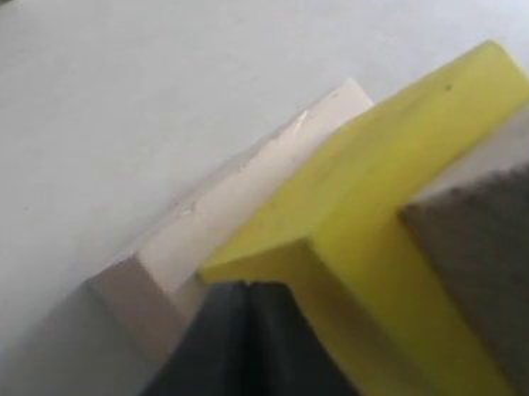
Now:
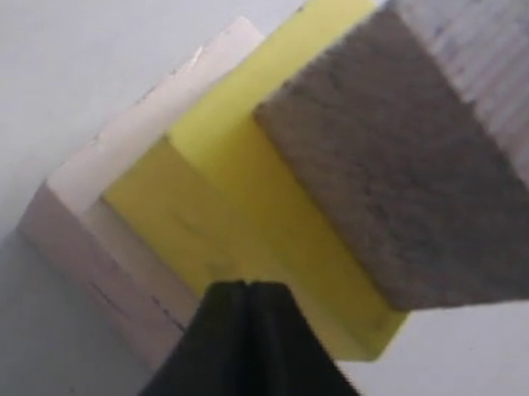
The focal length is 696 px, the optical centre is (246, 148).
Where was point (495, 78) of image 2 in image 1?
out of view
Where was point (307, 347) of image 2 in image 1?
on the gripper
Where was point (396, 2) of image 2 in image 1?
out of view
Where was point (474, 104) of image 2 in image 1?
out of view
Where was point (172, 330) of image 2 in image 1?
out of view
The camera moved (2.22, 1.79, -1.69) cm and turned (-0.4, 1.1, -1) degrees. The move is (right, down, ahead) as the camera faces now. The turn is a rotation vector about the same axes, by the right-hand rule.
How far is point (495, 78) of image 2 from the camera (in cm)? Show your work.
Same point in image 1: out of view, so can't triangulate
Estimated depth ≈ 9.7 cm
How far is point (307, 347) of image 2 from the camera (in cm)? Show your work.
Same point in image 1: it moves with the camera, so can't triangulate
Estimated depth ≈ 9.3 cm
